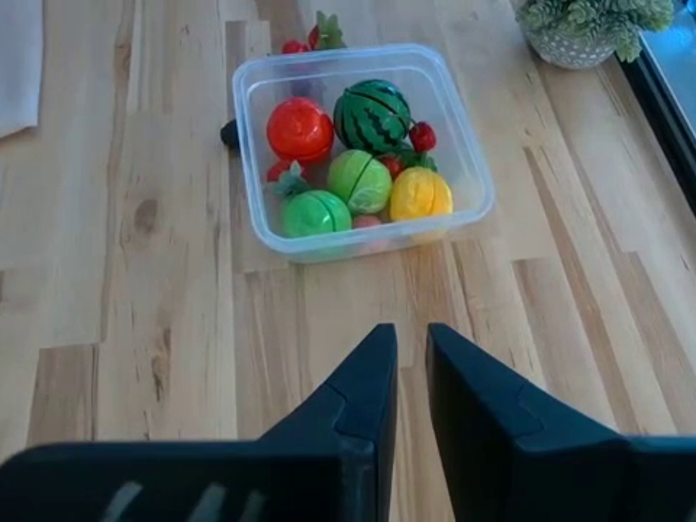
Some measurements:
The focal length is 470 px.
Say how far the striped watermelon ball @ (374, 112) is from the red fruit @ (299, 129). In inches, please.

roughly 2.7 in

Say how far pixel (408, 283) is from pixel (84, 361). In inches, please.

roughly 9.9 in

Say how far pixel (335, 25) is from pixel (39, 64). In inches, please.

roughly 11.7 in

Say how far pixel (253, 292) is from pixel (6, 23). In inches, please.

roughly 15.4 in

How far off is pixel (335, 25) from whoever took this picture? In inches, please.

roughly 18.9 in

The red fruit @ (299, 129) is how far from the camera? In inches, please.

roughly 15.9 in

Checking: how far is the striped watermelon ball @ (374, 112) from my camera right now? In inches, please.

roughly 15.0 in

